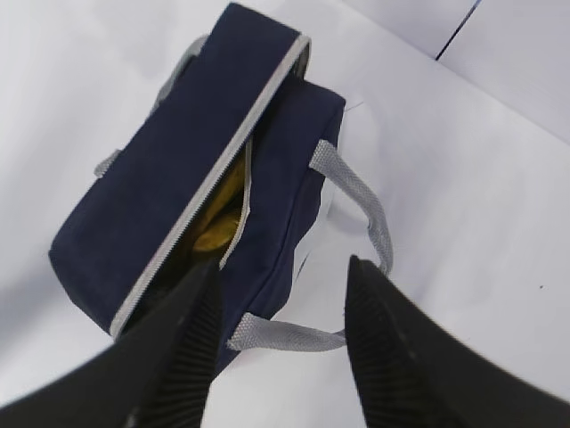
1. If I'm looking through this camera, how far away is the spot at pixel (272, 76) in centimeters? A rough figure will do. Answer in a sentence.
It's about 27 centimetres away.
2. Work out how far the spot at pixel (465, 226) is from the camera's viewpoint. Measure in centimeters. A rough figure will do. Tell me briefly.
Depth: 49 centimetres.
3. Let me know the depth of the spot at pixel (362, 218). Measure in centimeters. A rough figure will do. Answer in a sentence.
It's roughly 48 centimetres from the lens.
4. What's the z-distance of the spot at pixel (221, 31) from the camera in centimeters? A rough figure will do. Tell me briefly.
28 centimetres.
